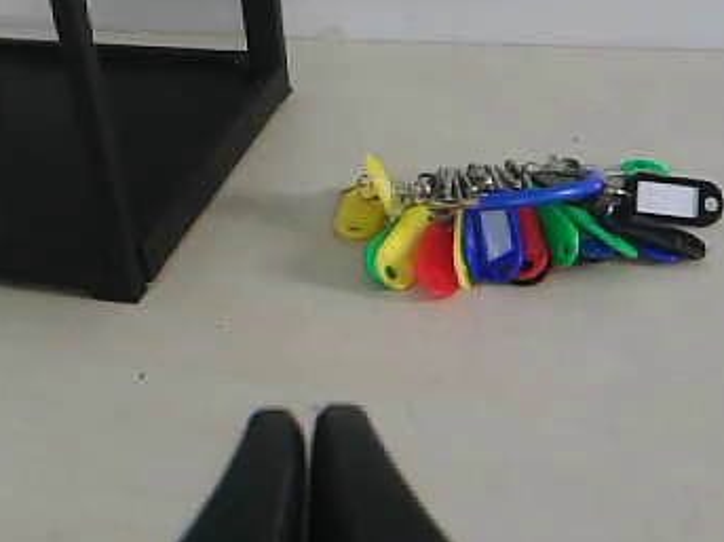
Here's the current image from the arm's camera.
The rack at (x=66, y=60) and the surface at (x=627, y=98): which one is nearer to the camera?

The rack at (x=66, y=60) is closer.

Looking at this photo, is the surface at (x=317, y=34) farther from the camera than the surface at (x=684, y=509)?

yes

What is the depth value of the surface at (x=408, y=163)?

Maybe 22.2 inches.

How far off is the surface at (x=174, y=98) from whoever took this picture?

Roughly 24.3 inches from the viewpoint.

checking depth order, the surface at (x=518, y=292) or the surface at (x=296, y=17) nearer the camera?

The surface at (x=518, y=292), I think.

